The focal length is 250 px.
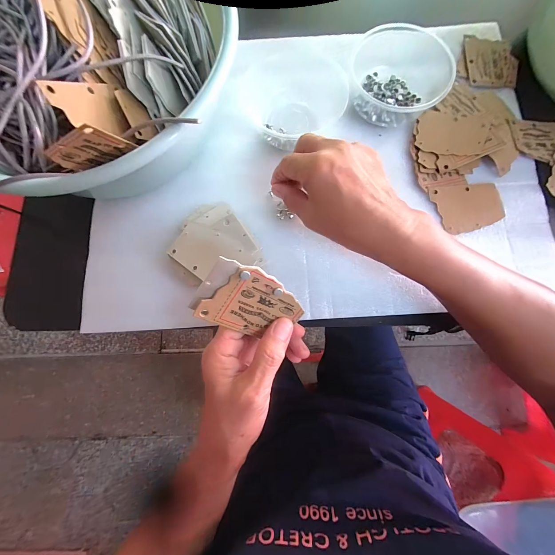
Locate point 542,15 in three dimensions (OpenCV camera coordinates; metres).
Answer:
(0.386, -0.382, 0.367)

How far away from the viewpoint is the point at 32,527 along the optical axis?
3.022 feet

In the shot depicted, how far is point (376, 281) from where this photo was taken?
0.895ft

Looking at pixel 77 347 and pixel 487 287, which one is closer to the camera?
pixel 487 287

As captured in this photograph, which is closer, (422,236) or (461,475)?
(422,236)

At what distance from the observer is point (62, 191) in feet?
0.650

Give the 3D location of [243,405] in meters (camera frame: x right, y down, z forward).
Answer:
(-0.025, 0.094, 0.185)

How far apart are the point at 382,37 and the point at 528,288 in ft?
1.035

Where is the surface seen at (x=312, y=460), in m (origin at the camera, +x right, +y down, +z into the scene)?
(0.047, 0.242, 0.334)

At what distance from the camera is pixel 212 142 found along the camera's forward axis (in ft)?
0.973

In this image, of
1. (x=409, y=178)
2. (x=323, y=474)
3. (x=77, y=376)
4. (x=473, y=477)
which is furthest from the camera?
(x=77, y=376)

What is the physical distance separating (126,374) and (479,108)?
4.069 ft

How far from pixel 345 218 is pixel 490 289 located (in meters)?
0.119

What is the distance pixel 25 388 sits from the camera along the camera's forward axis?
1.008 m

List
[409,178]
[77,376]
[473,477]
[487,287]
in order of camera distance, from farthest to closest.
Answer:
[77,376] > [473,477] > [409,178] > [487,287]

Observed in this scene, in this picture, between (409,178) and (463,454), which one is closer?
(409,178)

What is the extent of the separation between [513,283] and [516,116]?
0.257 meters

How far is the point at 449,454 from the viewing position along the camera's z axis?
36.80 inches

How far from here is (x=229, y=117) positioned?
0.965 feet

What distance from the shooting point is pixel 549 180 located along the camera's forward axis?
289mm

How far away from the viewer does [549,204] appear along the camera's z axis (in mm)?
290

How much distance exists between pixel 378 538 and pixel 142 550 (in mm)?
201

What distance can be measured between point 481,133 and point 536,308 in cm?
22.1
